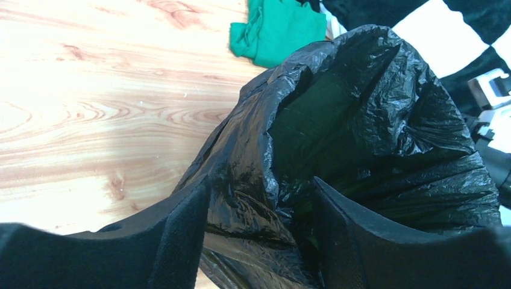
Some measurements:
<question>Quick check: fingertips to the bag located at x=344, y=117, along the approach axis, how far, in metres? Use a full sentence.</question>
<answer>Measured along the approach axis, the fingertips are short of the bag located at x=344, y=117 by 0.11m.</answer>
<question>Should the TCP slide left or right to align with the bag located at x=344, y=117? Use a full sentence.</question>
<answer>Aligning the TCP with the bag located at x=344, y=117 requires a shift to the right.</answer>
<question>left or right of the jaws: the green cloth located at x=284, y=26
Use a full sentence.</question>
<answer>For alignment with the green cloth located at x=284, y=26, the direction of travel is right.</answer>
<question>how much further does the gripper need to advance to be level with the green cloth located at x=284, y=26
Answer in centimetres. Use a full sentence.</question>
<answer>The remaining forward travel before the fingers are even with the green cloth located at x=284, y=26 is 40cm.</answer>
